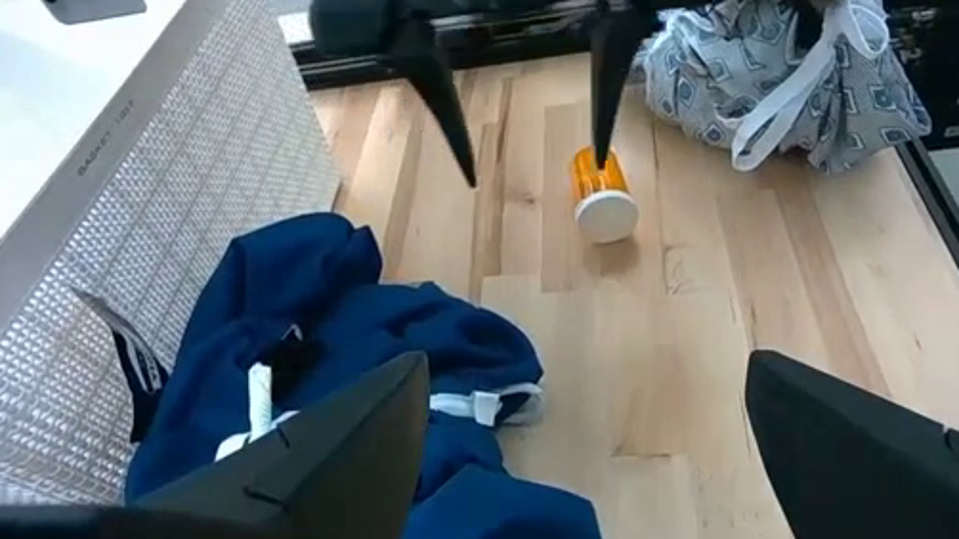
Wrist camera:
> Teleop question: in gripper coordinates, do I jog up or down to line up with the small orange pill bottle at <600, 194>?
Down
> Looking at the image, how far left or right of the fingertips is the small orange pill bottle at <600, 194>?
Right 3.6 cm
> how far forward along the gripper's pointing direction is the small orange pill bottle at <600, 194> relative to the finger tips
About 33.7 cm
